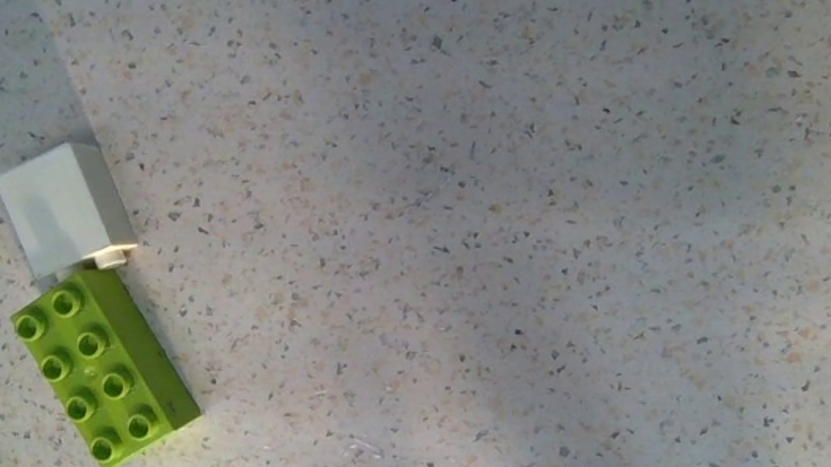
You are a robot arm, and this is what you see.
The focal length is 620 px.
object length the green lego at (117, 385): 6.1 centimetres
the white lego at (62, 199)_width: 3.6 centimetres
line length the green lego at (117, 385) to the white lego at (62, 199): 6.6 centimetres
